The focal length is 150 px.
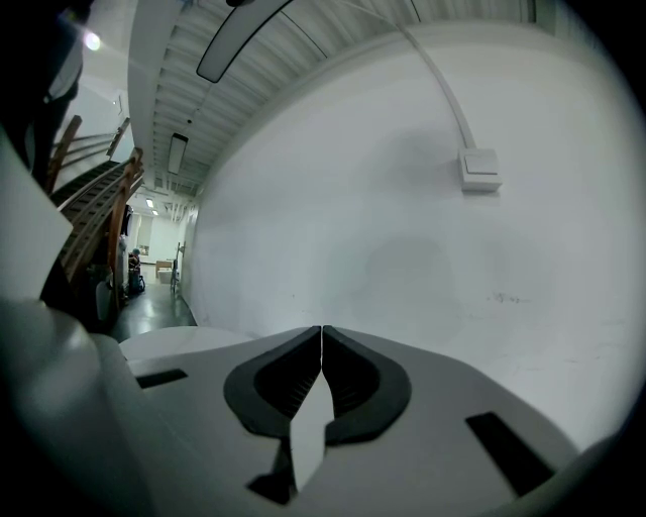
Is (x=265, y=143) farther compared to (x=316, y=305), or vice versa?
(x=265, y=143)

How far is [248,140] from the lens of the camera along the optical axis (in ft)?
3.315

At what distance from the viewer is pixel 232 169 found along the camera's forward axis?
1.123m

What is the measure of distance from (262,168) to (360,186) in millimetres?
638

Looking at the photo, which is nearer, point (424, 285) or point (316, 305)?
point (424, 285)

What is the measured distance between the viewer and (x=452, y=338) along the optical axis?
0.235 metres

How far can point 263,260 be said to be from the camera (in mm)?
628

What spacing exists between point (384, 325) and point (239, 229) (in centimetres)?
86.2

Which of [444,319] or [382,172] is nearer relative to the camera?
[444,319]

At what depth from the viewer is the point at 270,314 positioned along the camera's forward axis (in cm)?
57.1

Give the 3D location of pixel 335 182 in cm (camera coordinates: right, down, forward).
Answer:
(3.6, -22.7, 44.2)

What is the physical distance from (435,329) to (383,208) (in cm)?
29.9

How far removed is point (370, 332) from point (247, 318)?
1.985 ft

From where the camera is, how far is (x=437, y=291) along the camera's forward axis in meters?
0.267

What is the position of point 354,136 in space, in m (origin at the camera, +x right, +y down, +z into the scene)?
(0.099, -0.383, 0.413)

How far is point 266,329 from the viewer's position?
1.895ft

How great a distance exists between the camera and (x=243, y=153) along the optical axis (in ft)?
3.309

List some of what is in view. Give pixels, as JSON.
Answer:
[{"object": "wall switch", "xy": [481, 170]}]
